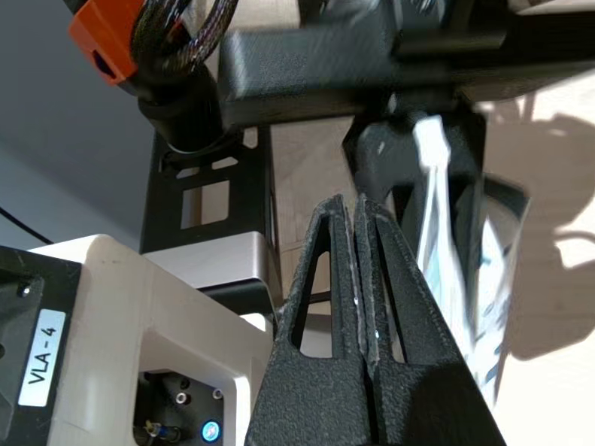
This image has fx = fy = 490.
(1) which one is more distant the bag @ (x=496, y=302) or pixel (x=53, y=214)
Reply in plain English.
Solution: Pixel (x=53, y=214) is further.
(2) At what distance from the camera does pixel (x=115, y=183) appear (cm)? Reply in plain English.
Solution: About 103.9 cm from the camera.
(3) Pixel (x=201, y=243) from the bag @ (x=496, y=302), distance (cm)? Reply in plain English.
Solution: approx 38.0 cm
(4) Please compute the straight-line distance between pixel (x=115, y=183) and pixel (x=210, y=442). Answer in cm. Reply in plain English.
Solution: Approximately 74.1 cm.
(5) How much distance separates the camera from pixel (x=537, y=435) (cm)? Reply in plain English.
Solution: 24.3 cm, roughly.
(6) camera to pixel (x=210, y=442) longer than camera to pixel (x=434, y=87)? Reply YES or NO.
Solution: YES
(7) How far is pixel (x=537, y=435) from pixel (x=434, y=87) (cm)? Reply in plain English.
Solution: Just about 20.4 cm.
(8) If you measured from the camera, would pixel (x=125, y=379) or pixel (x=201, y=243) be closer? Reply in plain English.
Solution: That's pixel (x=125, y=379).
